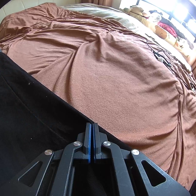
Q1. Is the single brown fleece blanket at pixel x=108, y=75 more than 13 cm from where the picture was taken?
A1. yes

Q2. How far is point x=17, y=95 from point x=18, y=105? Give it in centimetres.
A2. 2.5

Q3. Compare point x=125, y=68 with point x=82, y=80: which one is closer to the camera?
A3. point x=82, y=80

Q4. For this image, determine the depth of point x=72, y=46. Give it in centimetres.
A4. 27.8

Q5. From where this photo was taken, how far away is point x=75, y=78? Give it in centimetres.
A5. 20.0

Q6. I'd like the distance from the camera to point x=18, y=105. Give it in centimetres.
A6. 14.2

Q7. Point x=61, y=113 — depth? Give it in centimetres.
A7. 14.1

